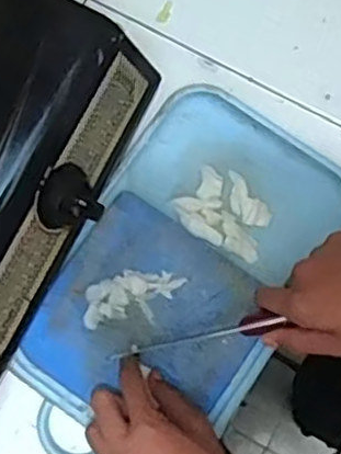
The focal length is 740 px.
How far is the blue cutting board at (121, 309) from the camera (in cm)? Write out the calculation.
Opposite edges: (200, 239), (78, 412)
Real size ~ 18.1 cm
Apparent size = sqrt((200 - 78)**2 + (412 - 239)**2) = 212 px
Depth = focal length * real size / apparent size = 740 * 18.1 / 212 = 63.2 cm
